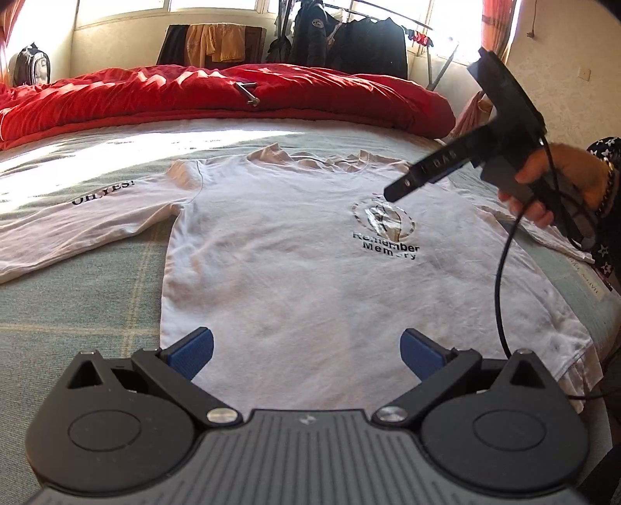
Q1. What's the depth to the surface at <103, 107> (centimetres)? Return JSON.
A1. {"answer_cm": 54.6}

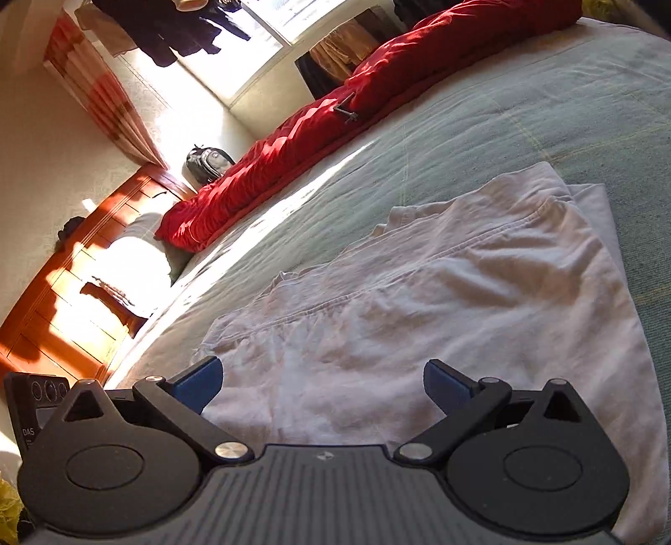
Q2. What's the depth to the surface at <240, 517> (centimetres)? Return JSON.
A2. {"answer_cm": 4.0}

